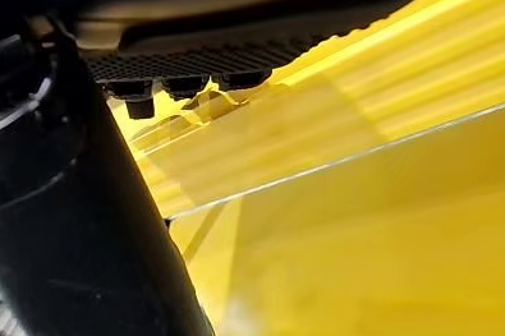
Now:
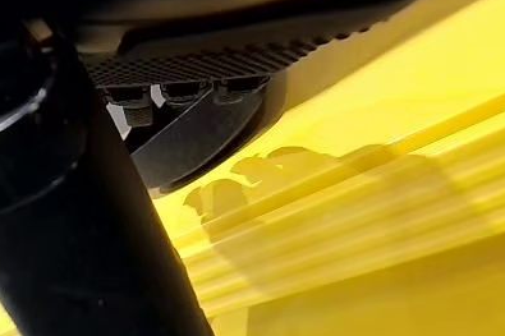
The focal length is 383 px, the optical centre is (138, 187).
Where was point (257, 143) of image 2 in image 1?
hidden
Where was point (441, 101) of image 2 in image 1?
out of view
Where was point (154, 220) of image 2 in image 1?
on the gripper
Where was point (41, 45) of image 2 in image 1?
on the gripper
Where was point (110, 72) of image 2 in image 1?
on the gripper
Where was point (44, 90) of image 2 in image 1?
on the gripper
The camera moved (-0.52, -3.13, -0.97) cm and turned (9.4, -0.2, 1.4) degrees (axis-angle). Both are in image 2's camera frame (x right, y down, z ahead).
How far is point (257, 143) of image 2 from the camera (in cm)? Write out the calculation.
Same point in image 1: hidden, so can't triangulate
Depth ~ 25.1 cm
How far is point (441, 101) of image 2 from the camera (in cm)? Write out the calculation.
Same point in image 1: out of view, so can't triangulate
Depth ~ 15.8 cm
